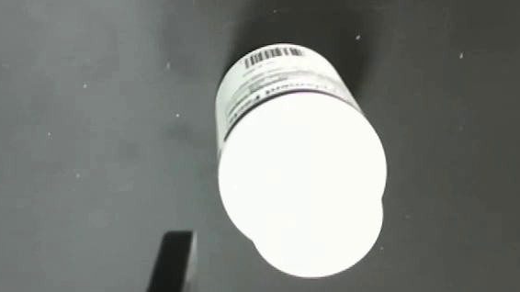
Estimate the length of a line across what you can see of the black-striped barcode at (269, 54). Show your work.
Physical size ≈ 2.3 cm
Edges: (244, 60), (300, 48)
Apparent size = √((300 - 244)² + (60 - 48)²) = 57 px
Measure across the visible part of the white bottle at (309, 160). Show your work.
Physical size ≈ 5.3 cm
Edges: (219, 164), (384, 157)
Apparent size = √((384 - 219)² + (164 - 157)²) = 165 px
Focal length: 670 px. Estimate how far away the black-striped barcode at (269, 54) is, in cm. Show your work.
Distance = focal length · physical size / apparent size = 670 · 2.3 / 57 = 27.0 cm
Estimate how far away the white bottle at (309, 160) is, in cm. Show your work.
Distance = focal length · physical size / apparent size = 670 · 5.3 / 165 = 21.5 cm
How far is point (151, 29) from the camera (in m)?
0.27
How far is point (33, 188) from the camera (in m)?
0.30
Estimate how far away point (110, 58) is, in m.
0.28
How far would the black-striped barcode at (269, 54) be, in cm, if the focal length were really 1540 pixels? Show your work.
Distance = focal length · physical size / apparent size = 1540 · 2.3 / 57 = 62.1 cm
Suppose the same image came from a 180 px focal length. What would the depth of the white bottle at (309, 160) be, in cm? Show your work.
Distance = focal length · physical size / apparent size = 180 · 5.3 / 165 = 5.8 cm
